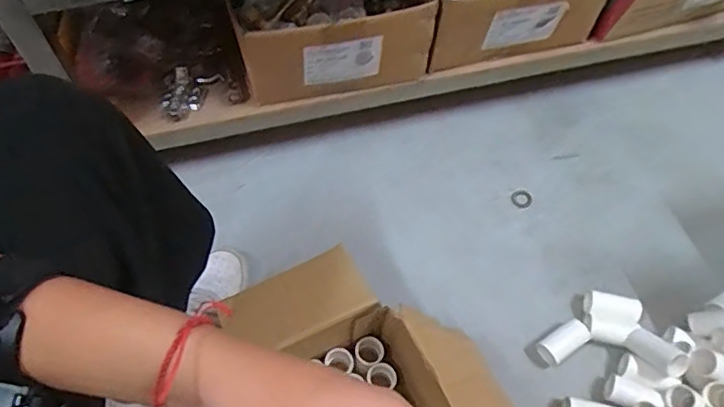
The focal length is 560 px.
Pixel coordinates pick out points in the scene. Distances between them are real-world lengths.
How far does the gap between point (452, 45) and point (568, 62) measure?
20.3cm

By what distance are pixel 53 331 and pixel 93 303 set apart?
0.019 meters

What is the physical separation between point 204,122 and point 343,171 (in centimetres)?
20.6

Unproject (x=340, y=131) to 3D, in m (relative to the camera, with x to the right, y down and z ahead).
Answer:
(-0.033, -0.103, 0.795)

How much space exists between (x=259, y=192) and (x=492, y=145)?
0.329 meters

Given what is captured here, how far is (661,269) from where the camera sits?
28.61 inches

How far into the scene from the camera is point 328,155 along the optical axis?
782 millimetres

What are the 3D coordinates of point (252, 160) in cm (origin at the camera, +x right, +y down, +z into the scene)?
(-15.4, -6.0, 77.0)

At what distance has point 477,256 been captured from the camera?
29.17 inches

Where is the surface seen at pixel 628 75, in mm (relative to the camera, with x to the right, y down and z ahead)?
(389, -190, 868)

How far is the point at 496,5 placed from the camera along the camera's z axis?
2.099 ft

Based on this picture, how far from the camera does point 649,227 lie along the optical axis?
762 mm

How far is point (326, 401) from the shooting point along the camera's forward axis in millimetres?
209

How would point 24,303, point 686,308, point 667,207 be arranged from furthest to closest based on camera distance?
1. point 667,207
2. point 686,308
3. point 24,303

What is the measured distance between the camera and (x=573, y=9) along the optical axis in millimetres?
678

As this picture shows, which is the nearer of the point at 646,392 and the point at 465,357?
the point at 465,357

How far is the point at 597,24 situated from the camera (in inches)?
28.44

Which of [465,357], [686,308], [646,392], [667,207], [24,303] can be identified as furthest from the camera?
[667,207]

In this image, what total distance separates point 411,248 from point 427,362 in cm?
23.0

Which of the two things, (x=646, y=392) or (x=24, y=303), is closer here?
(x=24, y=303)

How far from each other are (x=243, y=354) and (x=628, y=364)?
557 mm

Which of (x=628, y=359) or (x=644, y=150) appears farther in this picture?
(x=644, y=150)

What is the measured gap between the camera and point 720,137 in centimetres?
84.3
